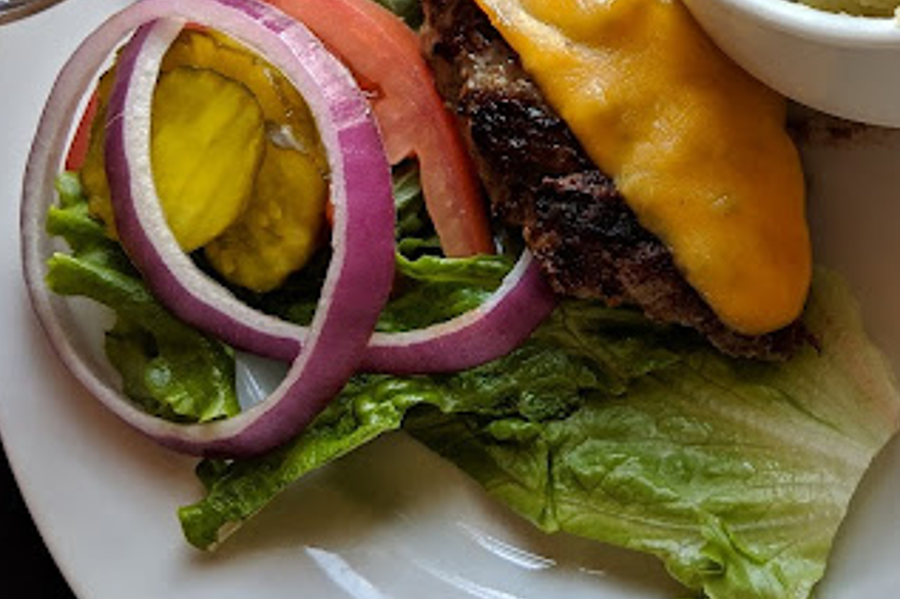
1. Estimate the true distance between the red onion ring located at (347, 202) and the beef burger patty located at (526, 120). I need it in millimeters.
36 millimeters.
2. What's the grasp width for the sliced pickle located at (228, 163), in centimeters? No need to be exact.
4 centimeters.
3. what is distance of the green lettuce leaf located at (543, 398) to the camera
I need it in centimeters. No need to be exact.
49 centimeters.
